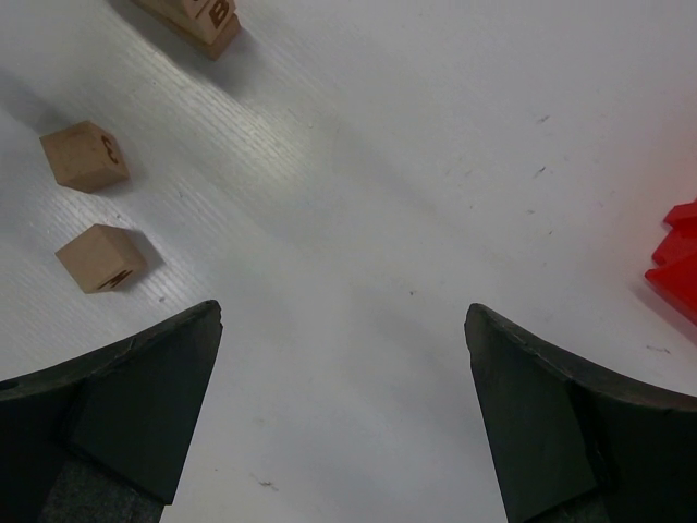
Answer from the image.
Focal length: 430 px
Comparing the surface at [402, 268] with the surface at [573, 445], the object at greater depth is the surface at [402, 268].
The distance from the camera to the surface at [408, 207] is 28.6 cm.
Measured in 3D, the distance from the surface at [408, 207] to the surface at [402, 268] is 4.1 cm.
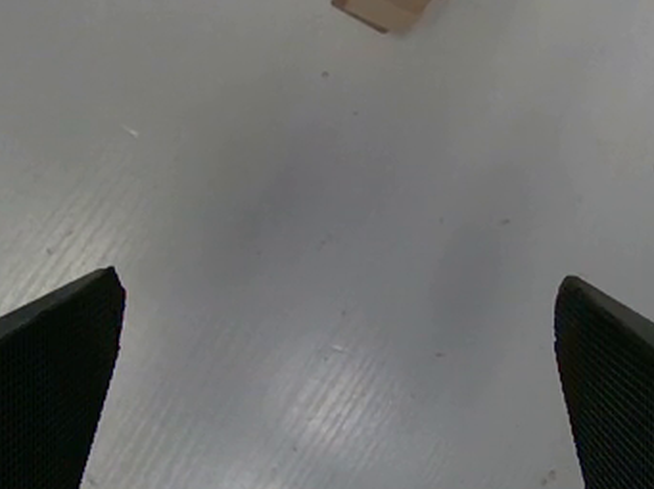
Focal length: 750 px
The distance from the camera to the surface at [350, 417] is 35.0 cm.
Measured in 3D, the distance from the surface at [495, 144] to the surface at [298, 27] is 11.1 cm.
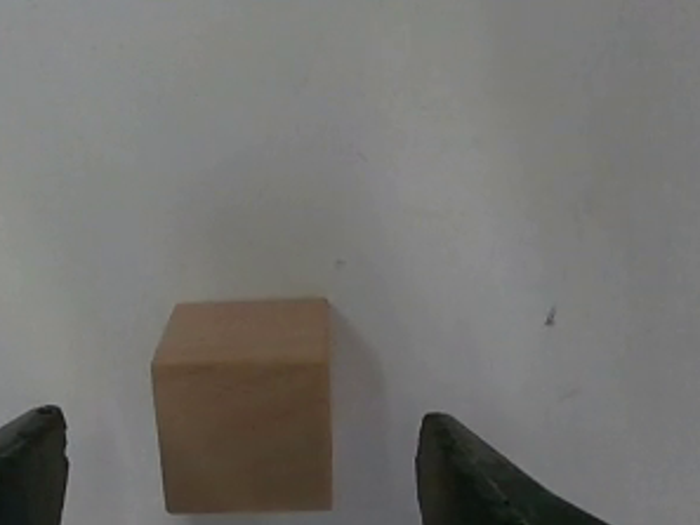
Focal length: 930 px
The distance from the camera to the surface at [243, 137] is 16.8 cm.
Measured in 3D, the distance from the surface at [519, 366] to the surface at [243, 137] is 6.9 cm.
